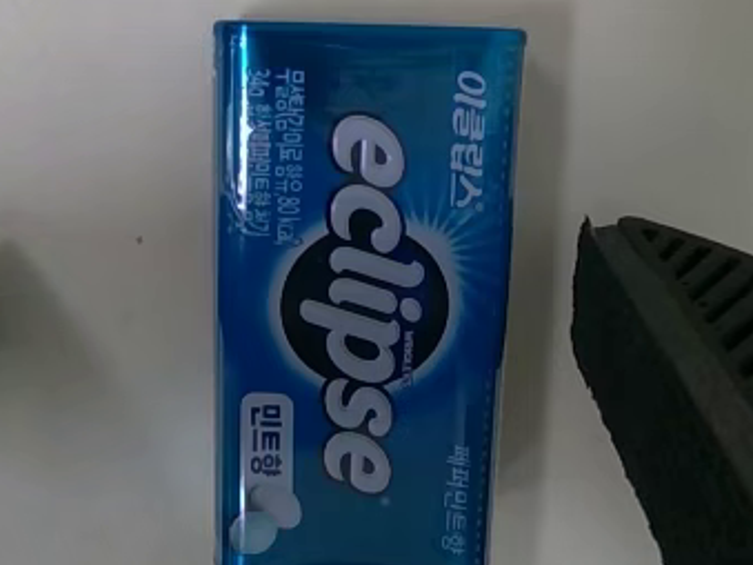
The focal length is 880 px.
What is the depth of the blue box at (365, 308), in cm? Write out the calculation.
Physical size ≈ 3.7 cm
Edges: (218, 308), (505, 308)
Apparent size = 505 − 218 = 287 px
Distance = focal length × physical size ÷ apparent size = 880 × 3.7 ÷ 287 = 11.3 cm
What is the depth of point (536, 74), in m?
0.125
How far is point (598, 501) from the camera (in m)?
0.140
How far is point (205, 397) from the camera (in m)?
0.135
